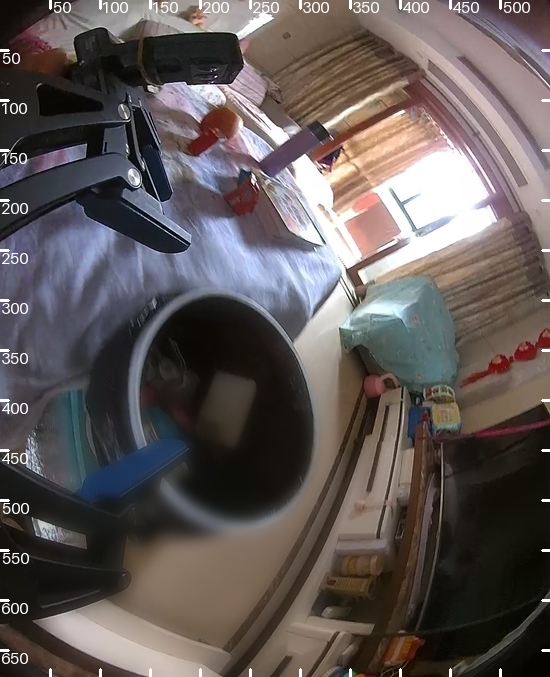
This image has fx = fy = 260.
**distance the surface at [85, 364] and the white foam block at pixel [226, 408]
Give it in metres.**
0.153

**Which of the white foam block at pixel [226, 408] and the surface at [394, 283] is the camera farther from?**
surface at [394, 283]

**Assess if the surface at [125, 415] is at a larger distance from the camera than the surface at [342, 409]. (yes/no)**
no

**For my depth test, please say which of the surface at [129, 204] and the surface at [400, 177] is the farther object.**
surface at [400, 177]

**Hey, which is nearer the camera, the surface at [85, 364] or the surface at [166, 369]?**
surface at [85, 364]

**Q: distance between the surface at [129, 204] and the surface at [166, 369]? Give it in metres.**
0.208

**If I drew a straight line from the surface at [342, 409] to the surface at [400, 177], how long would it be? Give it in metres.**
3.317

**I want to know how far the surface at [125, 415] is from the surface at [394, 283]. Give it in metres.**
2.468

